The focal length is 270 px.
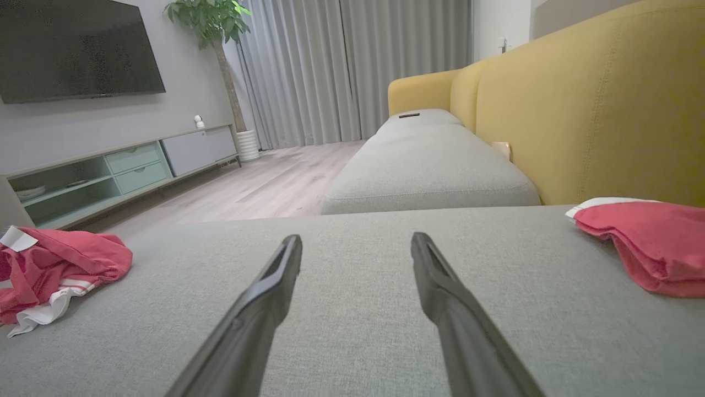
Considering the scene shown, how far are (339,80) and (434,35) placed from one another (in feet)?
4.263

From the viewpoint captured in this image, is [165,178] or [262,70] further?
[262,70]

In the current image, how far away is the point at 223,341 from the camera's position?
64 mm

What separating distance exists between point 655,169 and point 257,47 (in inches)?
172.56

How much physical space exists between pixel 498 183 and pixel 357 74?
11.454 ft

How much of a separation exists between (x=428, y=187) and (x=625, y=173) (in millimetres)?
377

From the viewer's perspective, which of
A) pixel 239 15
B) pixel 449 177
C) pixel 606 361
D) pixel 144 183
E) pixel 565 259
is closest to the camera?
pixel 606 361

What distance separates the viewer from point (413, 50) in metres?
3.351

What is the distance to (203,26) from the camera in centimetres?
284.8

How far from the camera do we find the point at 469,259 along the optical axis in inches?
12.12

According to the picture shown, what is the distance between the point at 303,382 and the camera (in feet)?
0.688

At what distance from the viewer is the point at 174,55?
9.122ft

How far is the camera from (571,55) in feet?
1.770

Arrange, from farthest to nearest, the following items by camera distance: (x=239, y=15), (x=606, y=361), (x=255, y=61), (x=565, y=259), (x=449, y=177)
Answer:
(x=255, y=61), (x=239, y=15), (x=449, y=177), (x=565, y=259), (x=606, y=361)

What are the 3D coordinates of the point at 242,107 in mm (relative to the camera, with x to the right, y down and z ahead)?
(-1594, -1630, 3878)

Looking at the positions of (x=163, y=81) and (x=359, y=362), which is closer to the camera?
(x=359, y=362)

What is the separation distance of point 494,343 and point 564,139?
687 millimetres

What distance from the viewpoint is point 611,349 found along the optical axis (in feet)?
0.635

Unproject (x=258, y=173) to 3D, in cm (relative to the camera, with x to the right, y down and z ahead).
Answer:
(-96.2, -48.1, 276.5)

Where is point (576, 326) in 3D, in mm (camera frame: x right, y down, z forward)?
(183, 86, 215)

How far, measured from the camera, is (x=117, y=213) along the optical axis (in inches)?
85.12

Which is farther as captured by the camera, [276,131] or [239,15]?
[276,131]

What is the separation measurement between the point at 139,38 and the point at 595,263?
11.059 feet
